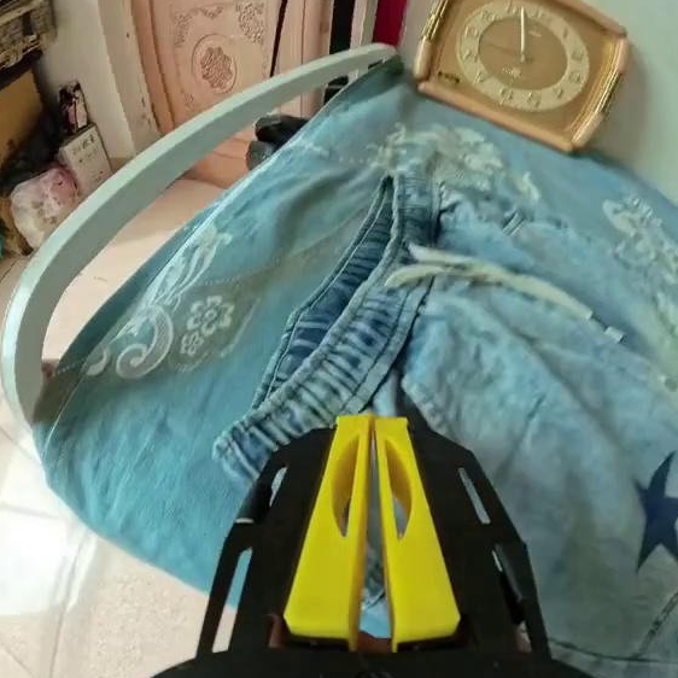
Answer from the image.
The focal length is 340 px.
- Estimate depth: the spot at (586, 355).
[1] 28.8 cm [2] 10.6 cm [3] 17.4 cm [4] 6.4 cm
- [1]
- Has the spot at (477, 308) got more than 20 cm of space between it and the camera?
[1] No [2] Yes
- [2]
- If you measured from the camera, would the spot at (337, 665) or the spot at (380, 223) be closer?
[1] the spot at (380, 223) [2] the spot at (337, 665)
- [2]
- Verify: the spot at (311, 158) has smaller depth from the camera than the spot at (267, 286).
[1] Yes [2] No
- [2]
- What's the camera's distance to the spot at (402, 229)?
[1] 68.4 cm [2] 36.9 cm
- [2]
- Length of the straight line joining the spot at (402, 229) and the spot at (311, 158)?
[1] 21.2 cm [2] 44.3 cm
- [1]
